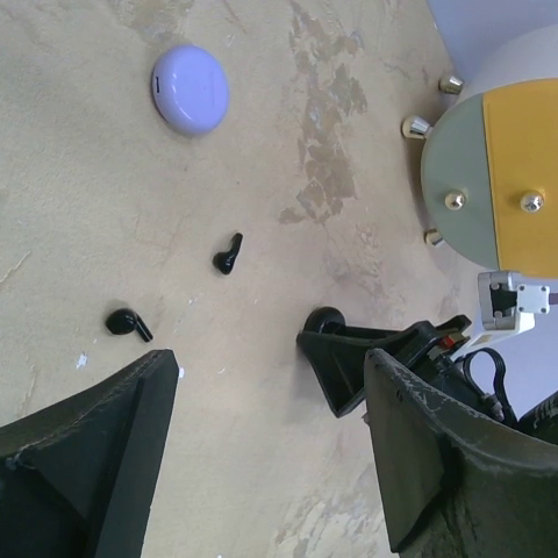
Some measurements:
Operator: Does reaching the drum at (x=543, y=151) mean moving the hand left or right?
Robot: Right, judging by the image.
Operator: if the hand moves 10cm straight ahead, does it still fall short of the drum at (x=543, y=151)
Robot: yes
